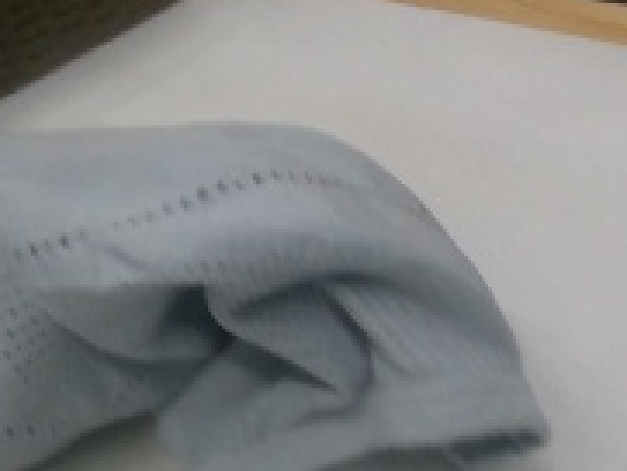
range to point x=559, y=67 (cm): 41
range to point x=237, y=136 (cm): 19
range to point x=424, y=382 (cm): 18
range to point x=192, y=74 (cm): 43
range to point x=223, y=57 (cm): 45
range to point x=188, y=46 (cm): 46
